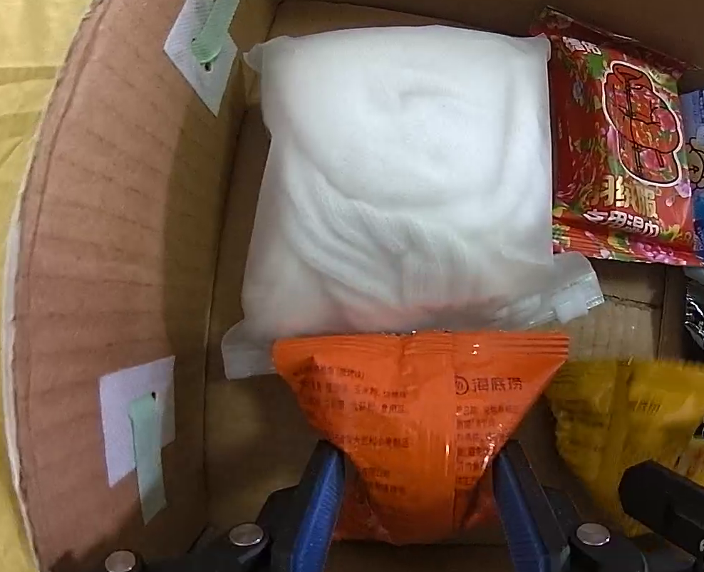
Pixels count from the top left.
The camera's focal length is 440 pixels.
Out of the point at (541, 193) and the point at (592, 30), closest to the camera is the point at (541, 193).
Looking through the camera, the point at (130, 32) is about 3.1in away.
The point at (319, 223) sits 4.4in from the camera.
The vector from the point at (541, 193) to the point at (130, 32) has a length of 4.5in.
